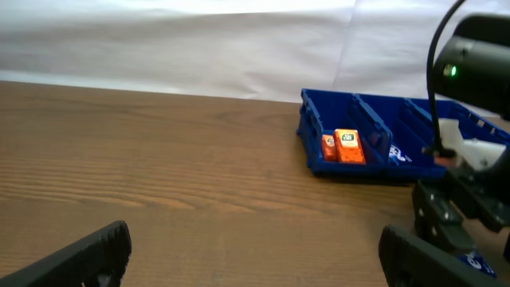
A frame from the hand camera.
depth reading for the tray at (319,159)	35.8 cm
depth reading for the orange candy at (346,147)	38.6 cm
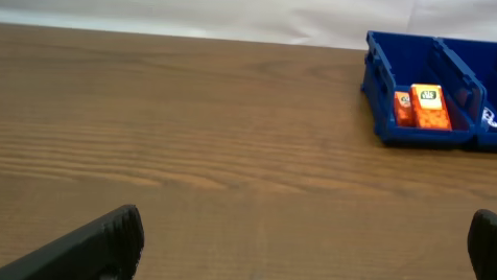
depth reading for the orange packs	38.7 cm
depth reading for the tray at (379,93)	39.7 cm
